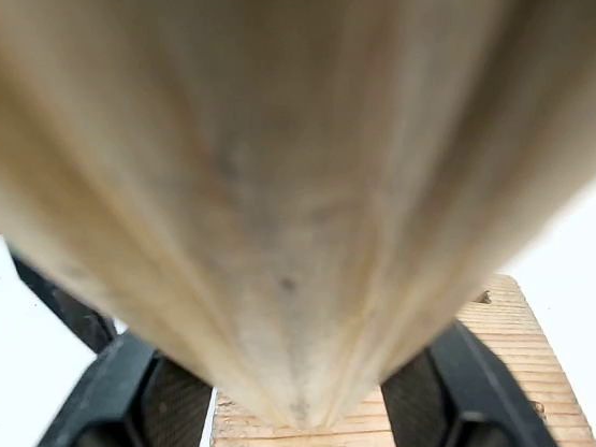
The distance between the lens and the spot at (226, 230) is 2 inches.
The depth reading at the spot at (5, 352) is 8 inches.
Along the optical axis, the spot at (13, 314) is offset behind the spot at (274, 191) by 7 inches.
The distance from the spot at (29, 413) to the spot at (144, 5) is 9 inches.
